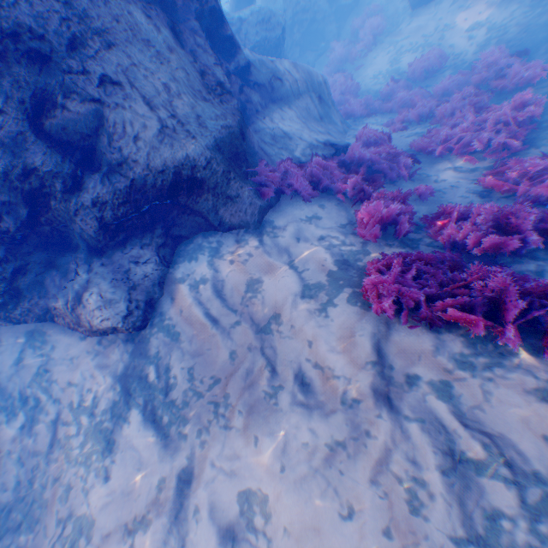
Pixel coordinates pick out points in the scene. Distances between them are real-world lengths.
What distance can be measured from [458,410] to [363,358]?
3.44 ft

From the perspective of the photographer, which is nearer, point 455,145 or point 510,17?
point 455,145

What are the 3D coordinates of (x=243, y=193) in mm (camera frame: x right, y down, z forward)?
(-595, -1567, 5363)

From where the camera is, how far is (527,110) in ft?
19.9

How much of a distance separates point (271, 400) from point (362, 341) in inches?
56.1

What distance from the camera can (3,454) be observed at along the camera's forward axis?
4.64 m

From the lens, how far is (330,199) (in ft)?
19.8

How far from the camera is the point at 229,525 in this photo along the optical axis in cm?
296

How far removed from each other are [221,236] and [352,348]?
346 centimetres

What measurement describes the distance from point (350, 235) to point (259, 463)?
3.78 m

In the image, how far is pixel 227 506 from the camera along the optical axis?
10.1ft

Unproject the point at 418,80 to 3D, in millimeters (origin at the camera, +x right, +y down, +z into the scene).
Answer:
(5813, -7814, 11039)

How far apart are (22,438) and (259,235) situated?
5.48 meters

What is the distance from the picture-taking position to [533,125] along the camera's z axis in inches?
233

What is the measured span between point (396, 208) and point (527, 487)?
363 cm

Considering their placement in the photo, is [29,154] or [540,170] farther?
[540,170]

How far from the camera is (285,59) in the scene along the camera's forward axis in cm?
1311

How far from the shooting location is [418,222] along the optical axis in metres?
5.13

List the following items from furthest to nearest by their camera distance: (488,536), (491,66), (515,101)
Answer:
(491,66) → (515,101) → (488,536)

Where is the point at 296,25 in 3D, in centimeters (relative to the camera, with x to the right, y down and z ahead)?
(122, -1340, 1476)

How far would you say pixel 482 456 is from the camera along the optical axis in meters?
2.51

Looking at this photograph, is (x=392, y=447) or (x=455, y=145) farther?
(x=455, y=145)

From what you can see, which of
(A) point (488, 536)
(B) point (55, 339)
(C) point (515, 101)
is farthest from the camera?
(C) point (515, 101)
